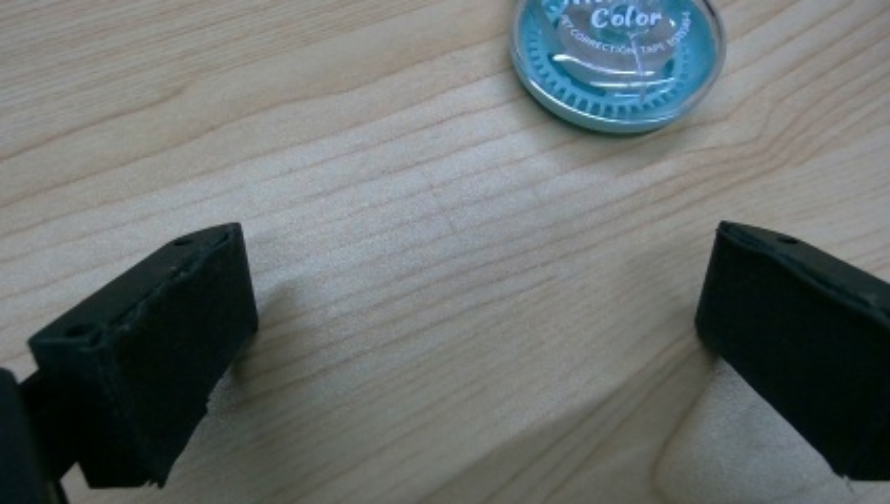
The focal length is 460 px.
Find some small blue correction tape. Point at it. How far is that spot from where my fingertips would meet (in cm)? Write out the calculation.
Where the fingertips would meet: pixel (465, 232), depth ~ 10.8 cm
Small blue correction tape: pixel (616, 57), depth ~ 10.6 cm
Ahead = object depth - fingertip depth = 10.6 - 10.8 = -0.2 cm
Right of the fingertips ~ 3.5 cm
Down from the fingertips ~ -4.1 cm
Straight-line distance = sqrt(ahead**2 + right**2 + down**2) = sqrt((-0.2)**2 + 3.5**2 + (-4.1)**2) = 5.4 cm
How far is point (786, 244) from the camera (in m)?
0.072
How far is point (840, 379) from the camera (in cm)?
6.1
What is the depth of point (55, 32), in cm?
12.4
